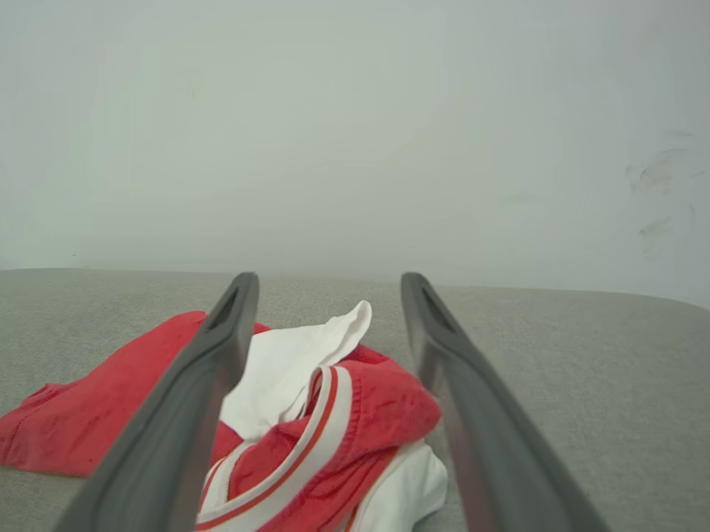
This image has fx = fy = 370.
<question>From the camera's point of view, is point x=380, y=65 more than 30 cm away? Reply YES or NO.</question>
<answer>YES</answer>
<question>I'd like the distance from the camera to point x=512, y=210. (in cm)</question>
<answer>The depth is 60.2 cm.</answer>
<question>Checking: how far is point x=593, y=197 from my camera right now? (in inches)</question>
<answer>It's roughly 22.8 in from the lens.</answer>
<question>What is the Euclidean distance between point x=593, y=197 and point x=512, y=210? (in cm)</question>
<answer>The distance is about 11.9 cm.</answer>
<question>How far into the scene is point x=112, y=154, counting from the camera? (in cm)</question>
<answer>64.1 cm from the camera.</answer>
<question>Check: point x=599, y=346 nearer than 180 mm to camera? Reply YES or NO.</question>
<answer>NO</answer>
